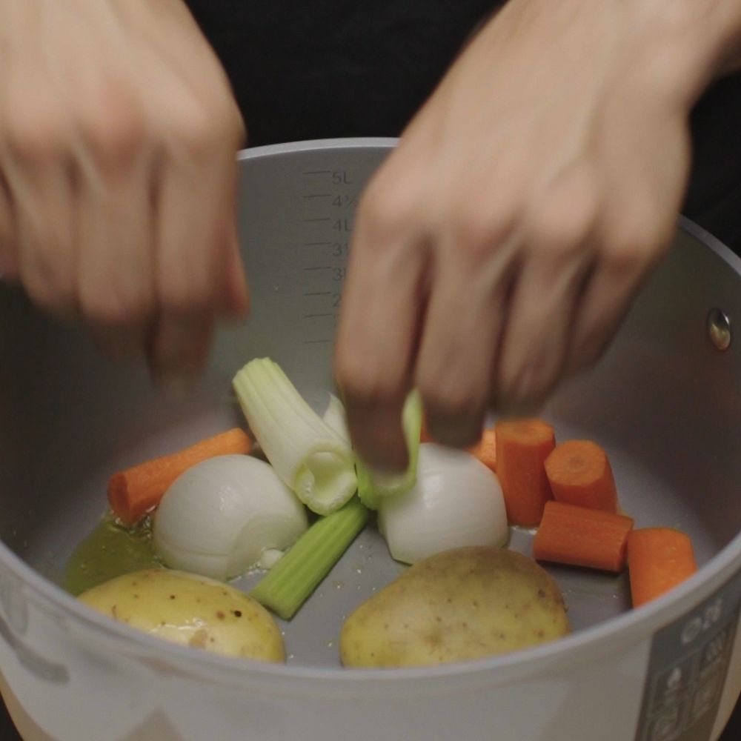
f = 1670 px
Query: the depth at the halved white onion at (225, 517)? In centimetres, please. Round it. Format: JSON
Result: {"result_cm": 65}
Query: Could you estimate how far point (455, 459) is from the camera? In centimetres, please. Round it. Format: JSON
Result: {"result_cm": 67}
Query: What's the distance to the cut vegetable at (296, 438) from the camera position? In centimetres, please. Round it. Format: JSON
Result: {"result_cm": 67}
Query: How far from the orange carrot piece at (164, 472) is the halved white onion at (225, 517)? In centimetres, please. Round it. Format: JSON
Result: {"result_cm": 5}
Query: What depth does the camera see the yellow potato at (455, 611) at? In centimetres, please. Round it. Format: JSON
Result: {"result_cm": 59}
